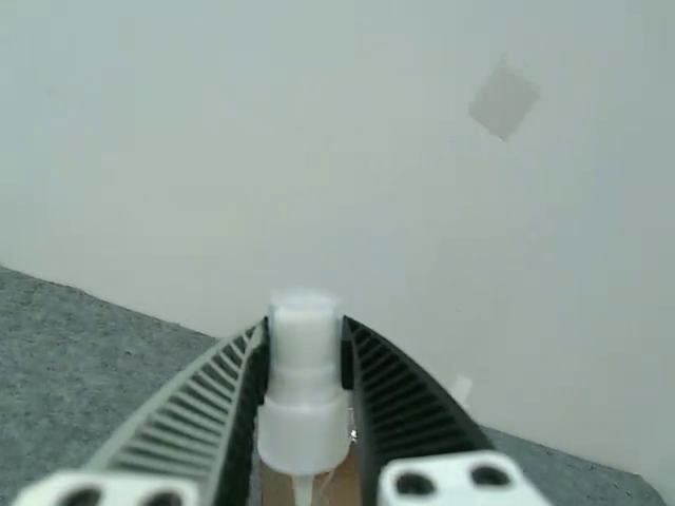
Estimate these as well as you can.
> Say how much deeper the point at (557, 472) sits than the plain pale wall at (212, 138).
173 mm.
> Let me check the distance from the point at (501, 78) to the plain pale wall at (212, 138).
285 mm.
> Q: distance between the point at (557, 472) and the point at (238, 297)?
470 mm.
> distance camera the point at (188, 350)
481 mm.
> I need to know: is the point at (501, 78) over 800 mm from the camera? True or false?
False.
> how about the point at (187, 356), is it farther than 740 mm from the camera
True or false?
False.
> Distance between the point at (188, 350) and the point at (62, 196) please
188 mm.
